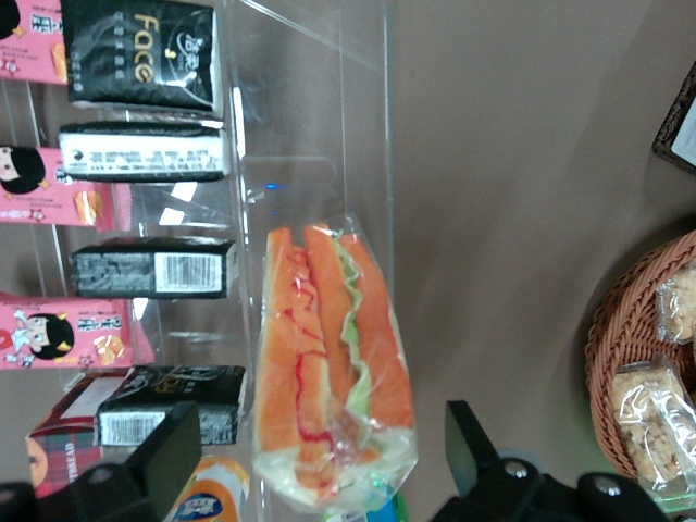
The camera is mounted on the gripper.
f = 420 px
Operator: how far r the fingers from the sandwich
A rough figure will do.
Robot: 28mm.
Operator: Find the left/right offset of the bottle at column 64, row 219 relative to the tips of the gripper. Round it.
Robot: I don't see any bottle in this image.
